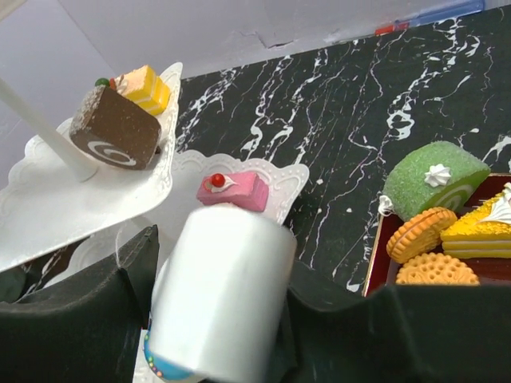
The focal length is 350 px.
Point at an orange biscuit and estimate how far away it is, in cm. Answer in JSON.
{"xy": [414, 239], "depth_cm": 21.5}
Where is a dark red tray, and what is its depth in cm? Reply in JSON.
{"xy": [499, 271], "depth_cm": 21.6}
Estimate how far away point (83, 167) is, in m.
0.281
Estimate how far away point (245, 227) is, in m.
0.085
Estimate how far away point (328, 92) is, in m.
0.430
